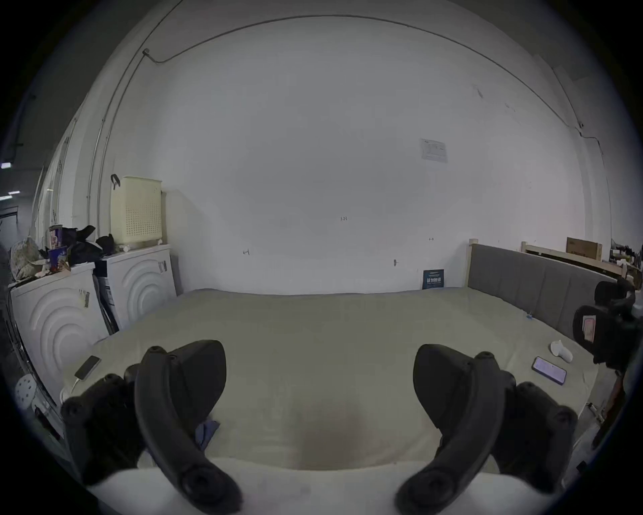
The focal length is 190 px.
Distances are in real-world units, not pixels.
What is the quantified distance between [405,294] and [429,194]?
2.229ft

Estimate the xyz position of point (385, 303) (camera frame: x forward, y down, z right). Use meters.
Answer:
(0.965, 0.244, 0.339)

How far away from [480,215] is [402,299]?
0.946m

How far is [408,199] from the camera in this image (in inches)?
43.57

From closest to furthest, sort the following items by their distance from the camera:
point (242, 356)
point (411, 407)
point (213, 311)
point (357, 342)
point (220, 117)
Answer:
point (411, 407) → point (242, 356) → point (357, 342) → point (213, 311) → point (220, 117)

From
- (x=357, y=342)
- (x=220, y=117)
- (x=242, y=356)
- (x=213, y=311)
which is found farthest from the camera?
(x=220, y=117)

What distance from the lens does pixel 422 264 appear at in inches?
46.08

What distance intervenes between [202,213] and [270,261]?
24.40 inches

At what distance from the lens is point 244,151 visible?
108.3 centimetres

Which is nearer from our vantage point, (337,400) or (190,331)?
(337,400)

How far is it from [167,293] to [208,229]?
55.1 cm

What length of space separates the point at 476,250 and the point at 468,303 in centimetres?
43.3

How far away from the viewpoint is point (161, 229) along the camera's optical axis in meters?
1.087

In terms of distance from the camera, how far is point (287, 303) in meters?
1.015

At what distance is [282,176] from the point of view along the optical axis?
1110 millimetres

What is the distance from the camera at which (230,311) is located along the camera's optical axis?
2.899 feet

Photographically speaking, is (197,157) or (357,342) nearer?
(357,342)

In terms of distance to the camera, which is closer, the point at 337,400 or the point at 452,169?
the point at 337,400

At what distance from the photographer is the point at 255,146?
1078 millimetres

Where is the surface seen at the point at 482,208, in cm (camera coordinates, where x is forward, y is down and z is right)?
(108.3, -38.3, 122.5)

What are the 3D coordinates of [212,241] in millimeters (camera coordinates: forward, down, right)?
(1188, -118, -770)

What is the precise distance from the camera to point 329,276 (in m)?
1.191

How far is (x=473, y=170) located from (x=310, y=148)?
1.226 metres
